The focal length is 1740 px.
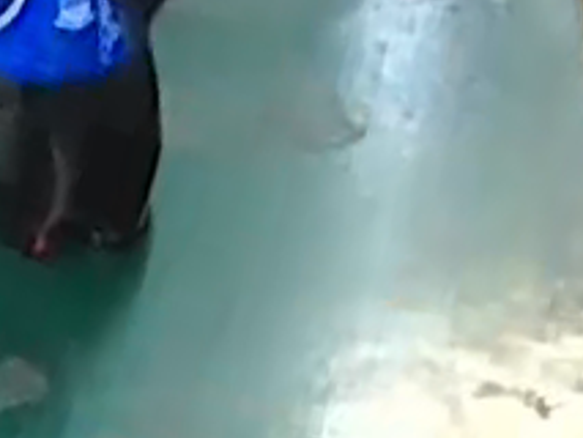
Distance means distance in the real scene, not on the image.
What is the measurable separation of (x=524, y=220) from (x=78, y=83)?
8.54 inches

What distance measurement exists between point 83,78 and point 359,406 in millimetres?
125

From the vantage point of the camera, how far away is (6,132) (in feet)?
1.730

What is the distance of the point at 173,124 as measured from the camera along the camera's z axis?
640 millimetres

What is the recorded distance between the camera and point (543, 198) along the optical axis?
2.164ft

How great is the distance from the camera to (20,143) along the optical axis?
0.528 meters

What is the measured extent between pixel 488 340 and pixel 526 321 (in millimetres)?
15

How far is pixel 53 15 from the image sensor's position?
19.85 inches

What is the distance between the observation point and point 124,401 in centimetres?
51.0

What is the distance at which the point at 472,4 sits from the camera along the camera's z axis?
27.93 inches

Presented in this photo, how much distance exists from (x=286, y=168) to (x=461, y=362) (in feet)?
0.481

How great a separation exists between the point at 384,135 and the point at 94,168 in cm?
14.5

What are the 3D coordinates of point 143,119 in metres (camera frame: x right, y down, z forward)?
(-0.045, -0.030, 0.523)

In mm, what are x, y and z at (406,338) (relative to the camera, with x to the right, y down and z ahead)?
(34, 36, 526)

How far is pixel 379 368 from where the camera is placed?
51.5 cm

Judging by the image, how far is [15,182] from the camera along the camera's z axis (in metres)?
0.540

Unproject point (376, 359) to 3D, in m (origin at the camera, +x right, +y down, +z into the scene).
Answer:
(0.025, 0.042, 0.519)
